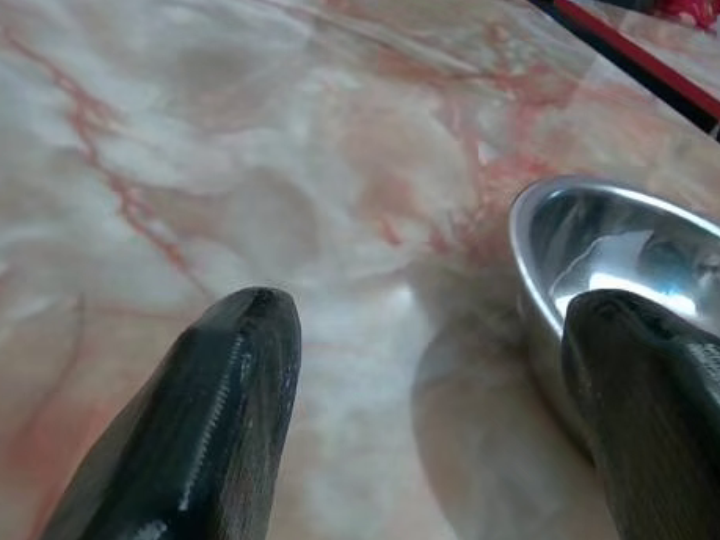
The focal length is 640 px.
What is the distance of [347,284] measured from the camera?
0.25 meters

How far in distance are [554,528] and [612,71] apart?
0.60m

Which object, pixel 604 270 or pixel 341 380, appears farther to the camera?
pixel 604 270

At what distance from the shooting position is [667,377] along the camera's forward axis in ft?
0.23

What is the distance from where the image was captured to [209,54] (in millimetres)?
363

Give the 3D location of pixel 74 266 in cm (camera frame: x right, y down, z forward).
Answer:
(-9.1, -0.1, 20.8)

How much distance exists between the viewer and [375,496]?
17.8 centimetres

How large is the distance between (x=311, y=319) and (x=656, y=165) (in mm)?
374

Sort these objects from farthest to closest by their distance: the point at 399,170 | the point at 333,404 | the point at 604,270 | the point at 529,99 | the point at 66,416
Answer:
the point at 529,99, the point at 399,170, the point at 604,270, the point at 333,404, the point at 66,416

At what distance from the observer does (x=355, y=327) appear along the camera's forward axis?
23.0 cm

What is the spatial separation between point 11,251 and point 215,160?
100 mm

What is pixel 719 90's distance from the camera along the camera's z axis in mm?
792

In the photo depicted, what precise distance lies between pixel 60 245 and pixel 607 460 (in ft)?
0.61

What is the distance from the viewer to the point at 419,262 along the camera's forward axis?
10.79 inches

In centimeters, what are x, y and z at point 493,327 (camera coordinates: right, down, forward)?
(5.4, 2.3, 25.6)

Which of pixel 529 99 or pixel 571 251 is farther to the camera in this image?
pixel 529 99

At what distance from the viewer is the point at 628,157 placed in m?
0.47

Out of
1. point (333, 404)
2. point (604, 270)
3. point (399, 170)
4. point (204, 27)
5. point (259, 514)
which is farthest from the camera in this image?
point (204, 27)

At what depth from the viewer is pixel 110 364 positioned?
18.4 cm

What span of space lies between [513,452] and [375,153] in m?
0.18

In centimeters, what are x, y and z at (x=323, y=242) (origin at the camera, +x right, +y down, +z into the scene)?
(-1.4, -1.1, 26.3)

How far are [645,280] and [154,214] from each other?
0.685 ft

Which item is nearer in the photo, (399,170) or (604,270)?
(604,270)
